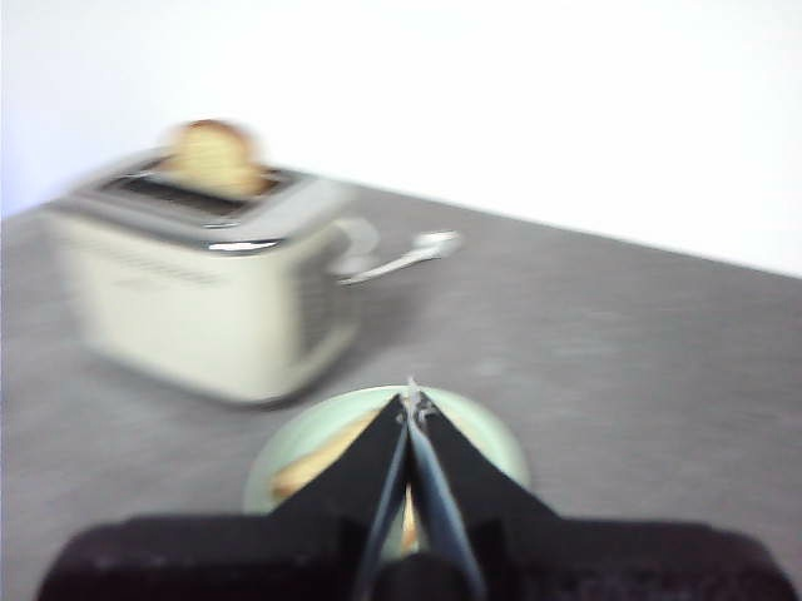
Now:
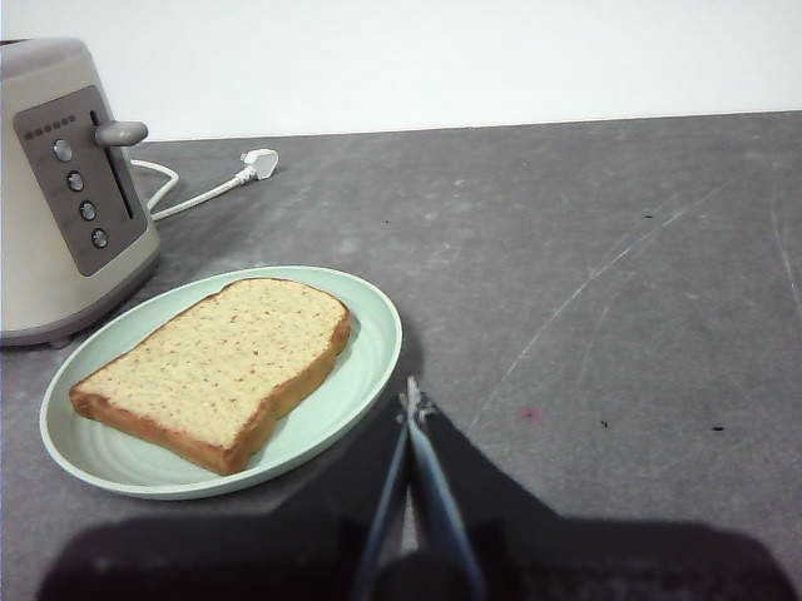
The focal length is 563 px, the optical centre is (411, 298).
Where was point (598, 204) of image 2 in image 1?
[725, 388]
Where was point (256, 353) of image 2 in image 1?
hidden
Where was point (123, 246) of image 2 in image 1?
[326, 338]
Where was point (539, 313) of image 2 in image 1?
[638, 504]
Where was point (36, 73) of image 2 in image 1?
[305, 232]
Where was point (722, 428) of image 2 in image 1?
out of view
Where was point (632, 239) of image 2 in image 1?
[744, 444]
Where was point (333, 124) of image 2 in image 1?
[502, 209]
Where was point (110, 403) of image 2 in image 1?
hidden
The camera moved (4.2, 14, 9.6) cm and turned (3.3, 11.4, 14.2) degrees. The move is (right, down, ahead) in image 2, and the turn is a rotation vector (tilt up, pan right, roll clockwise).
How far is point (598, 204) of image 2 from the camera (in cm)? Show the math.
Same point in image 1: (725, 388)
Lens distortion: small
Without the rotation = (725, 388) rotated by (-3.3, -11.4, -14.2) degrees = (609, 351)
Disparity in y = 351 - 204 = 147 px
Pixels from centre = 351 - 298 = 53 px
Depth = (focal length * move down - pixels from centre * move ahead) / disparity = (563 * 14 - 53 * 9.6) / 147 = (7882 - 508.8) / 147 = 7373.2 / 147 = 50.2 cm
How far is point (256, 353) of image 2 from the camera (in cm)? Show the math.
Same point in image 1: hidden, so can't triangulate
Depth: about 33.1 cm
